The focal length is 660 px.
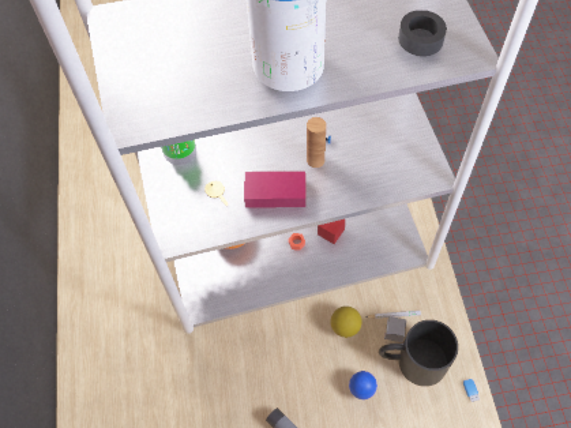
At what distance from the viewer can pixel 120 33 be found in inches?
28.96

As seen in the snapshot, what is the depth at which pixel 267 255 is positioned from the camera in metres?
1.14

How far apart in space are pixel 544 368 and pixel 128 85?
1.52 metres

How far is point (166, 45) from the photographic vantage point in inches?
28.56

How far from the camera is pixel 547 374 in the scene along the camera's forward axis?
178.6cm

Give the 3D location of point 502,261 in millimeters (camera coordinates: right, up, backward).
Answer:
(659, -143, -1964)

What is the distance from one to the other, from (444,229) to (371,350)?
231mm

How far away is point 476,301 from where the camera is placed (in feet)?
6.24

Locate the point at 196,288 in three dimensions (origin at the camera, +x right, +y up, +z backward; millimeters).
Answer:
(-146, -123, -1109)

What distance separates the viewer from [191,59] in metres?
0.71

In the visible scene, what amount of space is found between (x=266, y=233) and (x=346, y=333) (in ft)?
0.83

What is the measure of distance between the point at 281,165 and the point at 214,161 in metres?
0.09

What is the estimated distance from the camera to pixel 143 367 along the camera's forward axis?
105.6cm

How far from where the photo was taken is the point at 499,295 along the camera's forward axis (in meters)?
1.91
